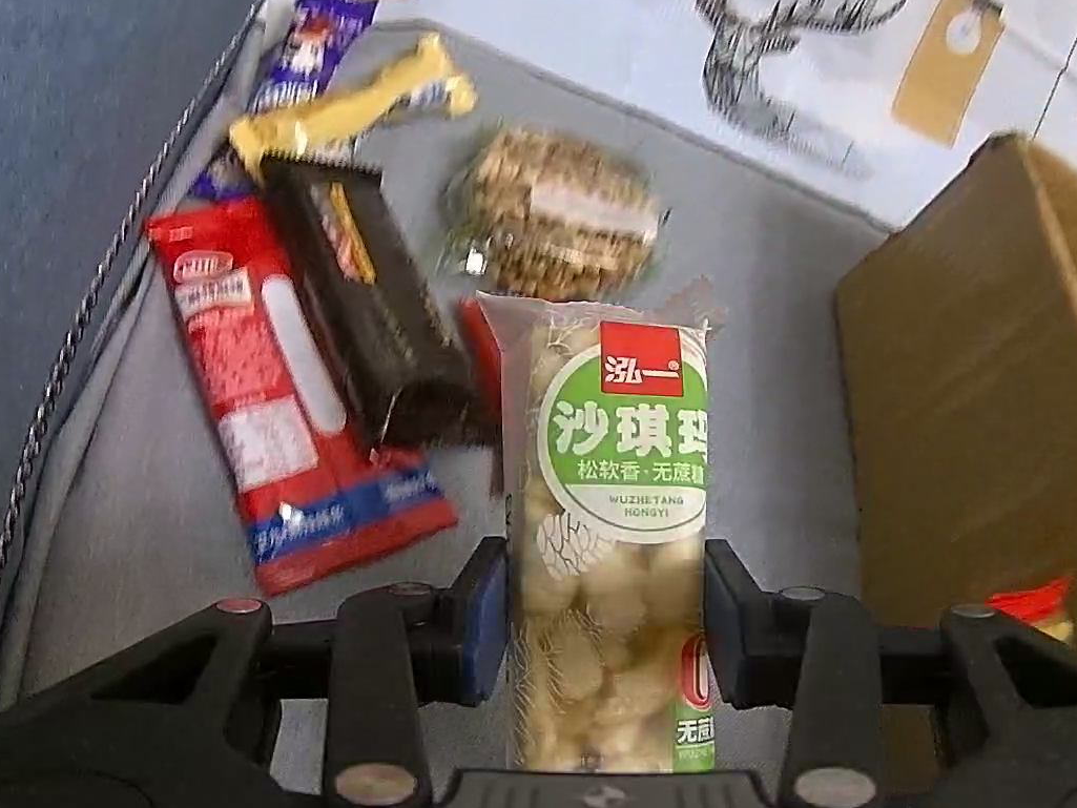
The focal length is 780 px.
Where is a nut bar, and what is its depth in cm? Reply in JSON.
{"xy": [554, 210], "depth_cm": 29.7}
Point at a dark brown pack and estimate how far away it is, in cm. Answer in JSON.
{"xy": [380, 310], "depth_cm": 24.4}
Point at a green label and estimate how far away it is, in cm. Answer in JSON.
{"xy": [625, 413], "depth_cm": 14.2}
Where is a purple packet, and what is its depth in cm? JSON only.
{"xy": [312, 53], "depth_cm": 29.1}
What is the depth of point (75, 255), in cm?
17.0
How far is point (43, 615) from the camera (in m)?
0.161
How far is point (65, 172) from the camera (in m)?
0.149
